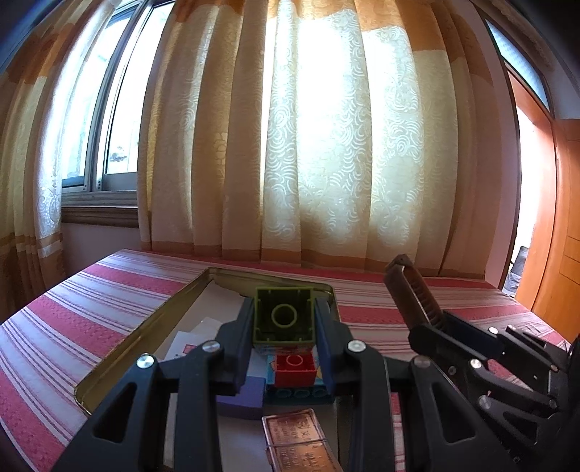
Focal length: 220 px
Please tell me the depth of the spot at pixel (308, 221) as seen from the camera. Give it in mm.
About 508 millimetres.
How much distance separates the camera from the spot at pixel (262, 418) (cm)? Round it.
About 13 centimetres.
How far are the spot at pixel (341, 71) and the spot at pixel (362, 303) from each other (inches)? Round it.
About 20 inches.
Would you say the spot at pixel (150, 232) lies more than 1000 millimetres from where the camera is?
No.
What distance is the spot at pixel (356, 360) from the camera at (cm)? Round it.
About 7 centimetres.
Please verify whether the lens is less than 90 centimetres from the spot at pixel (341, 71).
Yes.
